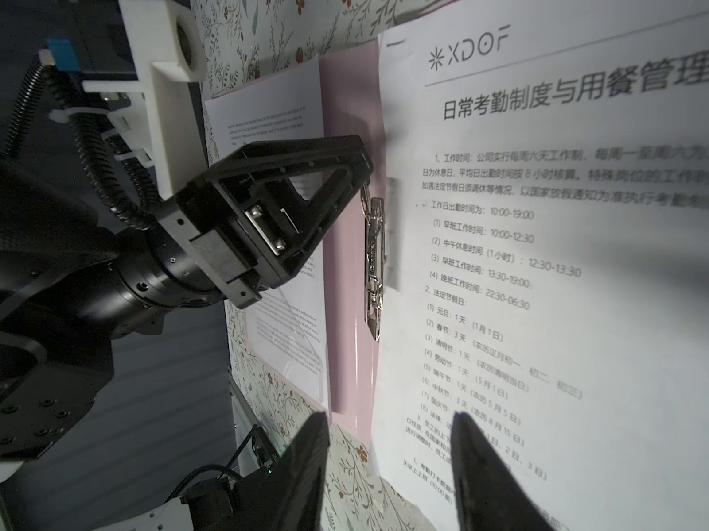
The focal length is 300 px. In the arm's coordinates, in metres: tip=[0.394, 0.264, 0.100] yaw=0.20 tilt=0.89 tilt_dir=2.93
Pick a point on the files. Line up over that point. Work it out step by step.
Files: pixel (625, 275)
Where the gripper would land: (511, 348)
Offset right in the image: about 0.041 m
Offset up in the image: about 0.042 m
Image right, in the arm's axes = (cos(yaw), sin(yaw)) = (cos(0.20), sin(0.20)) = (0.980, 0.199)
Image up, in the arm's axes = (-sin(yaw), cos(yaw)) = (-0.199, 0.980)
Move = offset right * image right + offset up * image up = 0.041 * (0.980, 0.199) + 0.042 * (-0.199, 0.980) = (0.032, 0.049) m
Target = tip + move = (0.394, 0.264) + (0.032, 0.049) = (0.426, 0.313) m
Length of the move = sqrt(0.032^2 + 0.049^2) = 0.059 m
Lined up before moving (within 0.02 m)? 0.059 >= 0.02, so no
